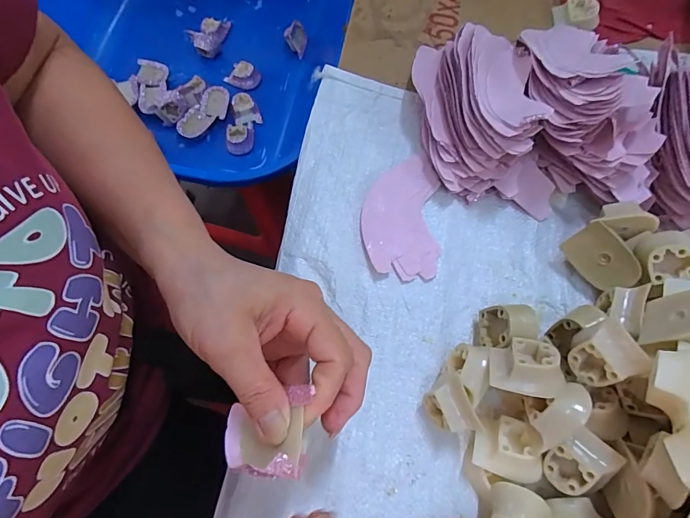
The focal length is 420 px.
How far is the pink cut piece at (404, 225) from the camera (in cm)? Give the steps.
Edge pixels: (411, 156), (411, 281)
True size: about 11.3 cm
Apparent size = 281 - 156 = 125 px
Depth = focal length * true size / apparent size = 420 * 11.3 / 125 = 38.0 cm
